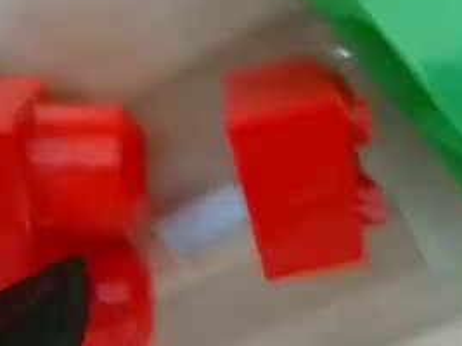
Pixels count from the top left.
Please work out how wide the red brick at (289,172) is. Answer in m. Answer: approx. 0.020 meters
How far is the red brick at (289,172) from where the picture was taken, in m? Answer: approx. 0.092 meters
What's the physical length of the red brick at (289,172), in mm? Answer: approx. 43 millimeters
